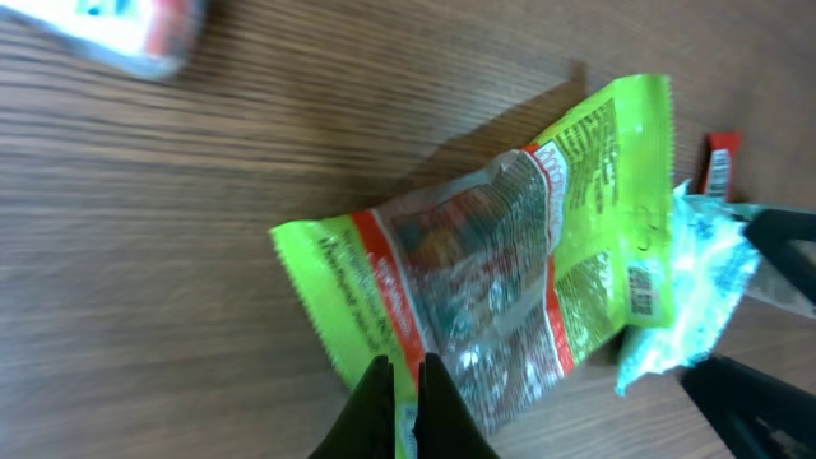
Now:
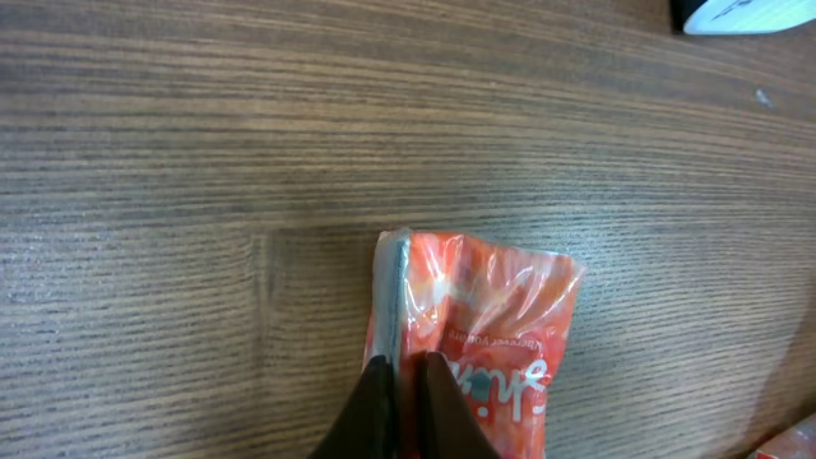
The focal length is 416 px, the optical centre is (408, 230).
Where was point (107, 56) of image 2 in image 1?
out of view
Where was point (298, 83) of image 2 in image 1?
out of view
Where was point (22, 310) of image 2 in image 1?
out of view
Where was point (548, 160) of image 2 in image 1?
out of view
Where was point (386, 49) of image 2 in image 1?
out of view
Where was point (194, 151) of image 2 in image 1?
out of view
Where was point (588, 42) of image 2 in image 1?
out of view
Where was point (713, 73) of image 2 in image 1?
out of view
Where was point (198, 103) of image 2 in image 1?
out of view
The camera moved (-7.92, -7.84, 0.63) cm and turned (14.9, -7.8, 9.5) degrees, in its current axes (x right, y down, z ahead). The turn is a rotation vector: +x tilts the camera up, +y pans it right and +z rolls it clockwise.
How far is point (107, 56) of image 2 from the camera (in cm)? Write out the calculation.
Same point in image 1: out of view, so can't triangulate
Depth ≈ 9.5 cm
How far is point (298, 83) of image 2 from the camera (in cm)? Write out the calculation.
Same point in image 1: out of view, so can't triangulate
Depth ≈ 11.1 cm
